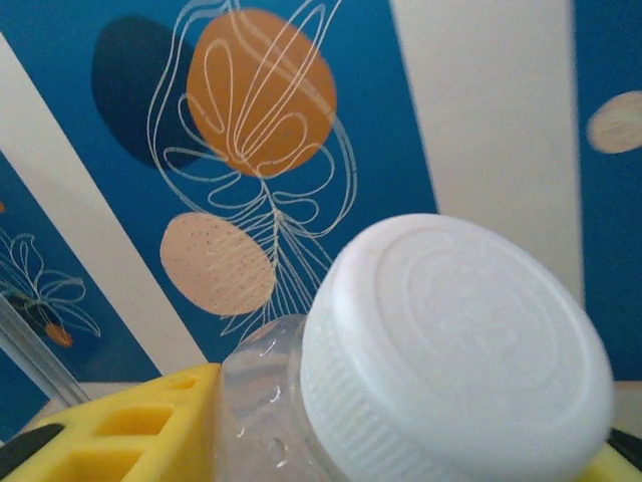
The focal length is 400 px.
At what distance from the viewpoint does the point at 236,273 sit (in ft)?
1.74

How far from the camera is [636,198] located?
13.51 inches

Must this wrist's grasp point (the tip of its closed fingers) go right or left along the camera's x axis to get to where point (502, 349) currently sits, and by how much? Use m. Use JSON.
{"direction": "right", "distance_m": 0.025}

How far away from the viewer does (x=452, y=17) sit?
1.021 ft

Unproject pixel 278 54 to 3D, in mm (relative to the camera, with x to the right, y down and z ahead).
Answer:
(-38, -173, 365)

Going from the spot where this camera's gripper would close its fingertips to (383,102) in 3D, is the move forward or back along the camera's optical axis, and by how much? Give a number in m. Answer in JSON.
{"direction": "forward", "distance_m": 0.267}

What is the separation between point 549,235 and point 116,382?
798 mm

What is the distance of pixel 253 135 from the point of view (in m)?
0.41

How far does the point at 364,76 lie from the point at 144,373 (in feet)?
2.16

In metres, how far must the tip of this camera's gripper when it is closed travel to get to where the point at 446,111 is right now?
0.32

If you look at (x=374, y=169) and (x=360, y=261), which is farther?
(x=374, y=169)

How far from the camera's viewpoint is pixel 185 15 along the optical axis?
1.214 feet

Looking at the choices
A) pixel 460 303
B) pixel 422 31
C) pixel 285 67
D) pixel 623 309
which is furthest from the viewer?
pixel 623 309

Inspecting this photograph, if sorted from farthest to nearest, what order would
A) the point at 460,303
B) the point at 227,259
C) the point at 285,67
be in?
the point at 227,259
the point at 285,67
the point at 460,303

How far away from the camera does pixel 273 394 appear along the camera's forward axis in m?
0.08

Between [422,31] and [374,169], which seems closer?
[422,31]

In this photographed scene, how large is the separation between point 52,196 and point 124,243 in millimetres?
118

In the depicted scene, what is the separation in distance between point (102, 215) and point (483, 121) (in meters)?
0.49

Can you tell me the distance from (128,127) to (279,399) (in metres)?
0.46

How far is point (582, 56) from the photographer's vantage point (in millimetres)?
301

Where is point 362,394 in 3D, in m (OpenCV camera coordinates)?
(0.006, 0.021, 0.053)

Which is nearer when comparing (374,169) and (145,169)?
(374,169)

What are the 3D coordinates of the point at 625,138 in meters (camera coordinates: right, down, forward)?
(0.252, -0.085, 0.321)

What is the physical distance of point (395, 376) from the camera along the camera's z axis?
0.05 m

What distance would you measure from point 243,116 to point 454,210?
23.7cm

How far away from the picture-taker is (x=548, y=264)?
1.312 ft

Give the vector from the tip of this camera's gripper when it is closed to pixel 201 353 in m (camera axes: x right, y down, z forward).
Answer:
(-0.197, 0.153, 0.557)
